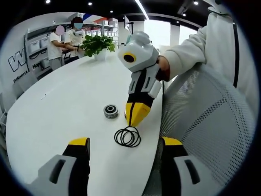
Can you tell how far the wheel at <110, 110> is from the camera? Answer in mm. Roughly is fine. About 237 millimeters
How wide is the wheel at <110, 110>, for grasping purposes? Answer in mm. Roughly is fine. About 41 millimeters
